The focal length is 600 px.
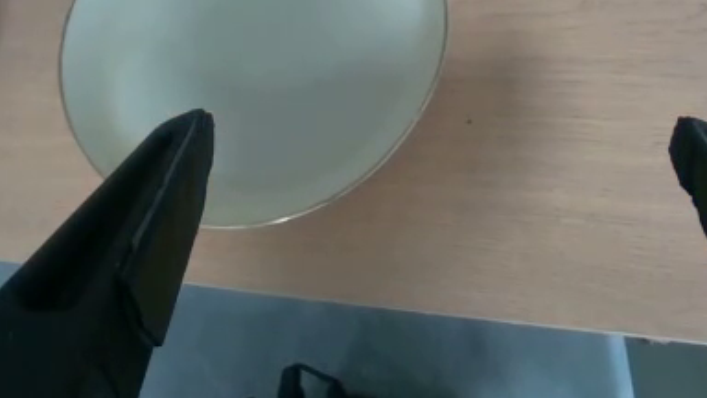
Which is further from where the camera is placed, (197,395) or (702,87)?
(197,395)

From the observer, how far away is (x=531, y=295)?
209 millimetres

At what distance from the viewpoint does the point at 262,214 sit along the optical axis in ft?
0.71

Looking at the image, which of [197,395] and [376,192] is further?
[197,395]

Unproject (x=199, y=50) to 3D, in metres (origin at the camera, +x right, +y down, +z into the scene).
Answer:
(-0.065, -0.063, 0.257)

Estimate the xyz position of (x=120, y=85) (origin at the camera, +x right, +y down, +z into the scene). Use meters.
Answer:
(-0.095, -0.047, 0.252)

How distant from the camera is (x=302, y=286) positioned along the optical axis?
9.05 inches

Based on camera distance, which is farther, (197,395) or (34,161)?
(197,395)

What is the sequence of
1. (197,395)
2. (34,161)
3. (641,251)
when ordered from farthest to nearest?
(197,395) → (34,161) → (641,251)

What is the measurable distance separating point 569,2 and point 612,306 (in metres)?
0.11

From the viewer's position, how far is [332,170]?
22.6cm

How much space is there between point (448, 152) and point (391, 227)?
0.04 metres

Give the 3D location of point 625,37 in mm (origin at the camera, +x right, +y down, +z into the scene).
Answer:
(102, -60, 214)

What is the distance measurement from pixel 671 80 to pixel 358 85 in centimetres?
11.7

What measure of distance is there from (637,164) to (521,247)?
0.167ft

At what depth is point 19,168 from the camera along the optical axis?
0.27 metres

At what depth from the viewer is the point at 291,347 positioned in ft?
3.28

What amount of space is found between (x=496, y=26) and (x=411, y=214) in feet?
0.26

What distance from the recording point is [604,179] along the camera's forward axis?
209 millimetres

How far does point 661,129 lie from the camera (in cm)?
20.6

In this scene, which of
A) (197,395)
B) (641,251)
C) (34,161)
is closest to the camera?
(641,251)

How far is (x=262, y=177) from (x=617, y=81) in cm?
13.7

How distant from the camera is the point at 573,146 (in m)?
0.21
